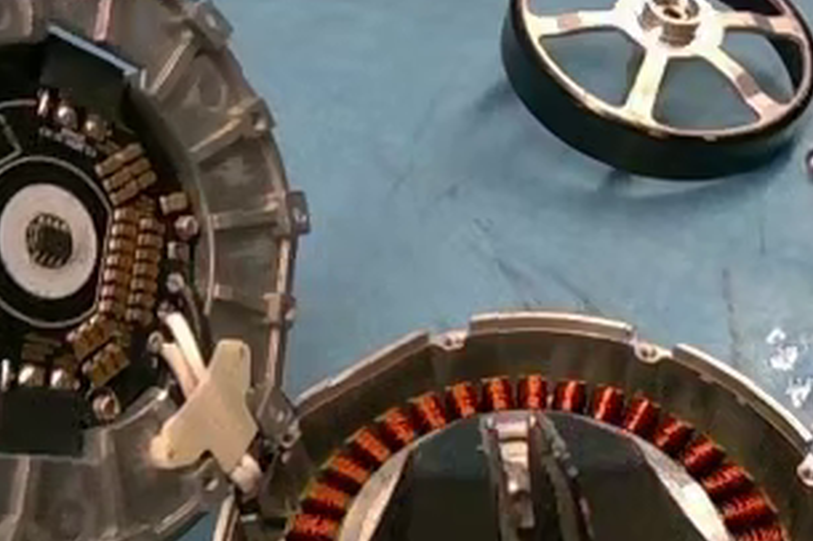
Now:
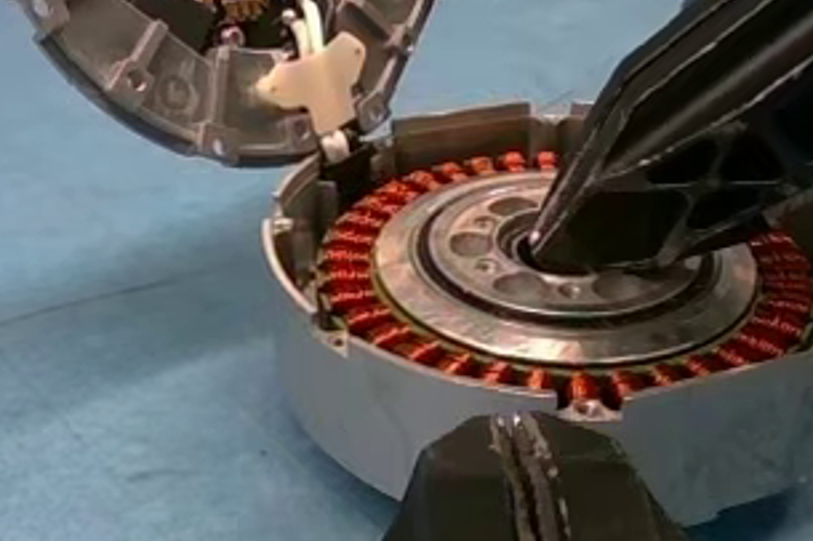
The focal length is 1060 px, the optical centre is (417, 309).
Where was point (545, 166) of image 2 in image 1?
[464, 407]
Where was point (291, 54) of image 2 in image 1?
[172, 391]
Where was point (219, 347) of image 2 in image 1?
out of view
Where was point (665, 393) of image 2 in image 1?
out of view
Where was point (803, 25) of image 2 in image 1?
moved
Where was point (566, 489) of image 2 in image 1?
on the gripper
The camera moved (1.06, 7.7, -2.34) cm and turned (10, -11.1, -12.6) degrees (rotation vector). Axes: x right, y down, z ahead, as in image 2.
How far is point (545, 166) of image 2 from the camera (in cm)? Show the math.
In image 1: (464, 407)
Lens distortion: small
With the camera's turn undone = (464, 407) rotated by (-10, 11.1, 12.6) degrees = (633, 635)
Disparity in y = 635 - 166 = 469 px
Pixels from centre = 635 - 309 = 326 px
Depth = (focal length * move down - pixels from centre * move ahead) / disparity = (1060 * 7.7 - 326 * (-2.34)) / 469 = (8162 - (-762.84)) / 469 = 8924.84 / 469 = 19.0 cm
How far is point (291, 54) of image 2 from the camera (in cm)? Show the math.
In image 1: (172, 391)
Lens distortion: small
With the camera's turn undone = (172, 391) rotated by (-10, 11.1, 12.6) degrees = (345, 542)
Disparity in y = 542 - 54 = 488 px
Pixels from centre = 542 - 309 = 233 px
Depth = (focal length * move down - pixels from centre * move ahead) / disparity = (1060 * 7.7 - 233 * (-2.34)) / 488 = (8162 - (-545.22)) / 488 = 8707.22 / 488 = 17.8 cm
